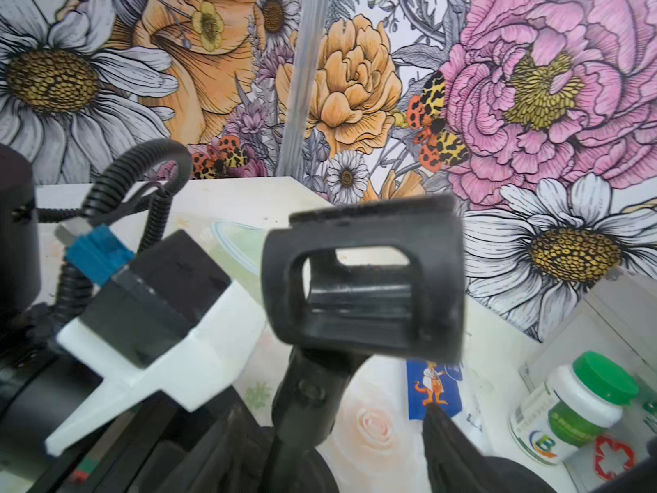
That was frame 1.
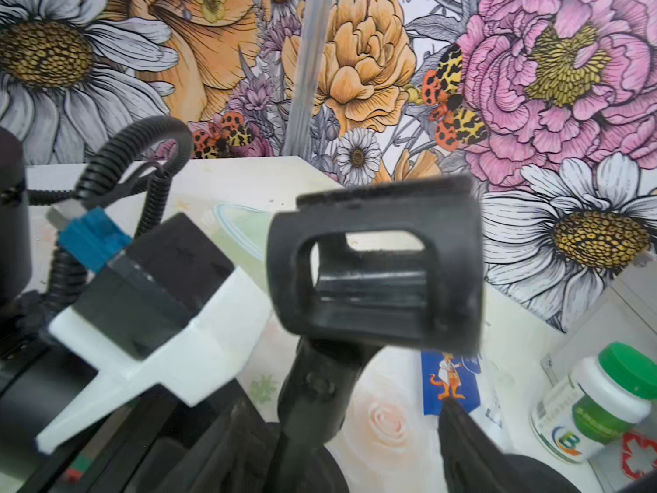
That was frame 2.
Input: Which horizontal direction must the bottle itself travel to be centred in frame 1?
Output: left
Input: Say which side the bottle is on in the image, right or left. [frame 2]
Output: right
